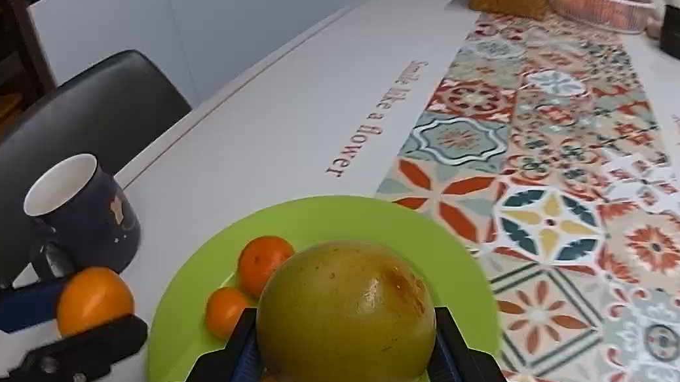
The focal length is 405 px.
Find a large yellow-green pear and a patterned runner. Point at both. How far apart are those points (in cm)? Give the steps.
Large yellow-green pear: at (346, 337), depth ≈ 8.6 cm
Patterned runner: at (556, 178), depth ≈ 33.2 cm
Difference across the image ≈ 20.0 cm
Depth difference = 33.2 - 8.6 = 24.6 cm
Distance = sqrt(difference across the image^2 + depth difference^2) = sqrt(20.0^2 + 24.6^2) = 31.7 cm
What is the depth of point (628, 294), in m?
0.235
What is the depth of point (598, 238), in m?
0.276
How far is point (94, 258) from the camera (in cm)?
27.8
